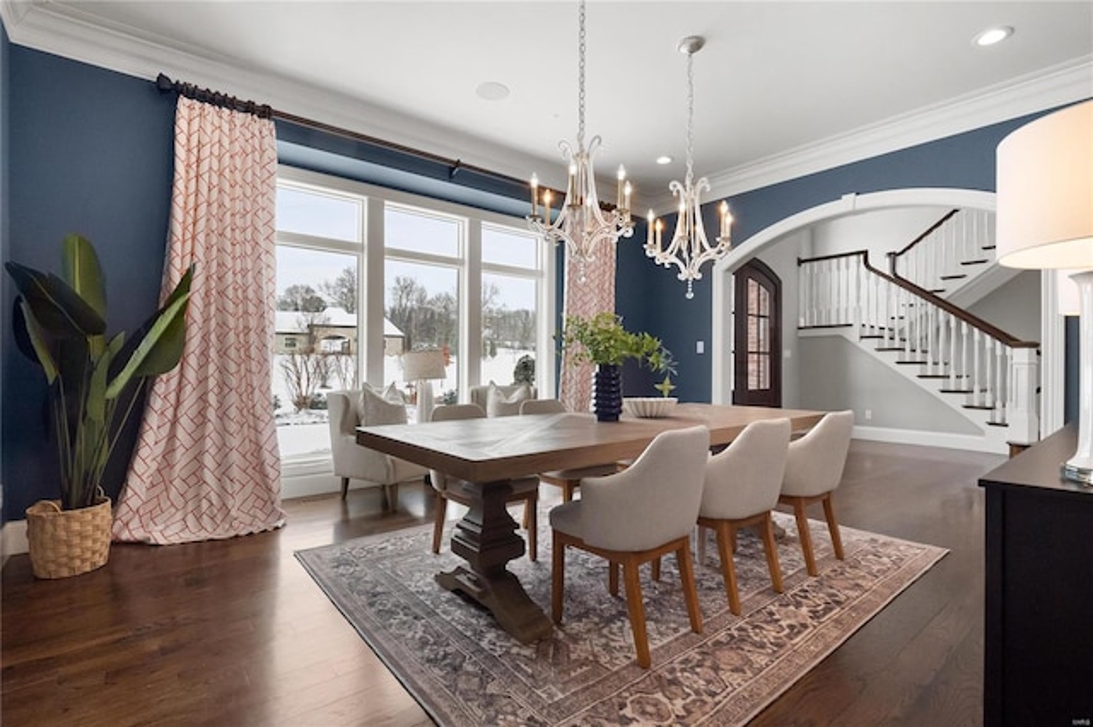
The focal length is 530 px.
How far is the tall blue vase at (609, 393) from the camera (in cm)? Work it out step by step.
Endpoints: (608, 363), (607, 422)
Real span: about 32.6 cm
Span in the image = sqrt((608 - 607)^2 + (422 - 363)^2) = 59 px
Distance = focal length * real span / span in the image = 530 * 32.6 / 59 = 292.8 cm
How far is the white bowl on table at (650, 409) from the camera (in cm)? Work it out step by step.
Endpoints: (623, 406), (676, 406)
Real span: about 31.4 cm
Span in the image = 676 - 623 = 53 px
Distance = focal length * real span / span in the image = 530 * 31.4 / 53 = 314.0 cm
